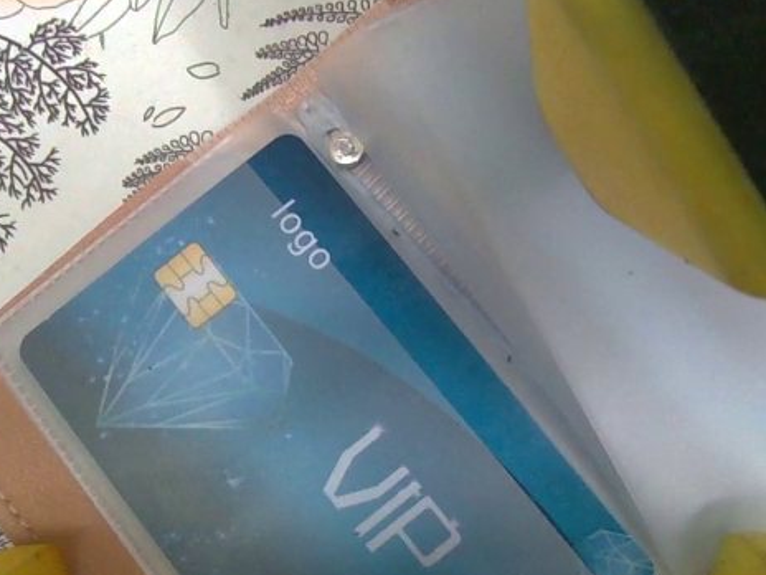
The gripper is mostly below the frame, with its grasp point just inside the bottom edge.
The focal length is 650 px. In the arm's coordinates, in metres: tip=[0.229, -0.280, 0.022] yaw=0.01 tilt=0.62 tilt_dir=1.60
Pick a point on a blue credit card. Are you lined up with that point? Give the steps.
Blue credit card: at (392, 542)
Going straight down, the gripper lands at: (389, 572)
Error right in the image: about 0.001 m
Error up in the image: about 0.004 m
Image right, in the arm's axes = (cos(yaw), sin(yaw)) = (cos(0.01), sin(0.01)) = (1.000, 0.010)
Image up, in the arm's axes = (-sin(yaw), cos(yaw)) = (-0.010, 1.000)
Move = error right * image right + error up * image up = 0.001 * (1.000, 0.010) + 0.004 * (-0.010, 1.000) = (0.001, 0.004) m
New position = tip + move = (0.229, -0.280) + (0.001, 0.004) = (0.230, -0.276) m
Distance to move = sqrt(0.001^2 + 0.004^2) = 0.004 m
Lined up (within 0.02 m)? 0.004 < 0.02, so yes
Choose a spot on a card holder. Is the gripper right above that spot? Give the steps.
Card holder: at (699, 400)
Going straight down, the gripper lands at: (389, 572)
Error right in the image: about 0.047 m
Error up in the image: about 0.024 m
Image right, in the arm's axes = (cos(yaw), sin(yaw)) = (cos(0.01), sin(0.01)) = (1.000, 0.010)
Image up, in the arm's axes = (-sin(yaw), cos(yaw)) = (-0.010, 1.000)
Move = error right * image right + error up * image up = 0.047 * (1.000, 0.010) + 0.024 * (-0.010, 1.000) = (0.047, 0.024) m
New position = tip + move = (0.229, -0.280) + (0.047, 0.024) = (0.276, -0.256) m
Distance to move = sqrt(0.047^2 + 0.024^2) = 0.053 m
Lined up (within 0.02 m)? 0.053 >= 0.02, so no
